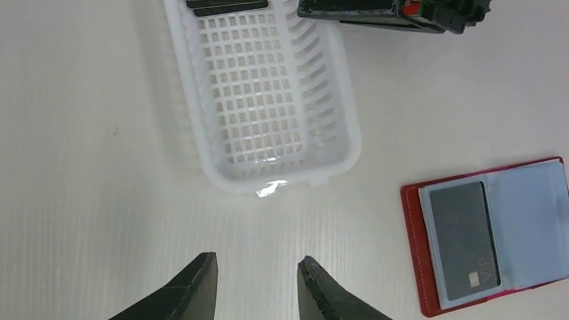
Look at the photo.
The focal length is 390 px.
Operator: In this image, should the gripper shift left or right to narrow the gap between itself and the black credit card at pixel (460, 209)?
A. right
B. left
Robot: A. right
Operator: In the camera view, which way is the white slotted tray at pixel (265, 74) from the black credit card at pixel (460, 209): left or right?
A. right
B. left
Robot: B. left
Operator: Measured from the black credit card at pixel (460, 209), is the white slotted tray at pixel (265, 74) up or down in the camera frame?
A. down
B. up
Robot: B. up
